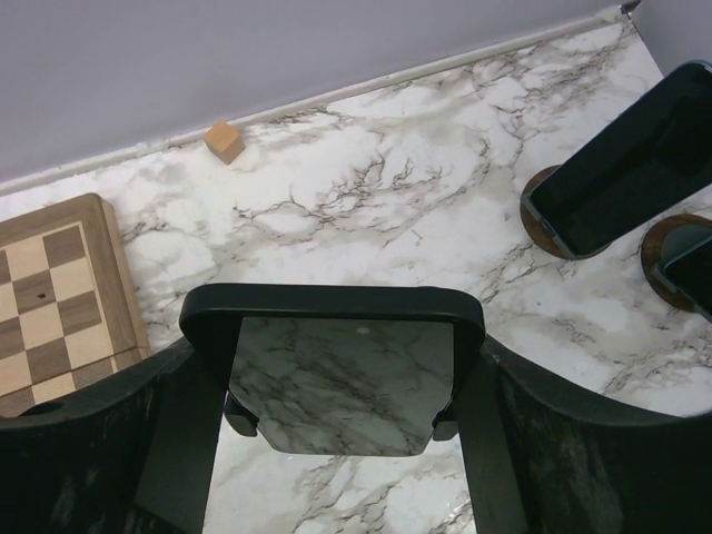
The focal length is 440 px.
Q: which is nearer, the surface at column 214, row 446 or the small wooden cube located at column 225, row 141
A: surface at column 214, row 446
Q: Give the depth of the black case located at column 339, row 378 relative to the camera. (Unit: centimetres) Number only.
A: 12.1
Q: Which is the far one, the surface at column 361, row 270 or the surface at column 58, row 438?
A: surface at column 361, row 270
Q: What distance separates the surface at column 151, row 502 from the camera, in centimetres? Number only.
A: 8.8
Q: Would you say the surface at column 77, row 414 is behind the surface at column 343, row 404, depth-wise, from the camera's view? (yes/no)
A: no
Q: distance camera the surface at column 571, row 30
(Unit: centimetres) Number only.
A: 46.5
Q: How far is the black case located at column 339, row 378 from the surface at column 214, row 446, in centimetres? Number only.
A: 4.2
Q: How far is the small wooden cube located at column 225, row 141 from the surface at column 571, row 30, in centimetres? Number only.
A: 38.4
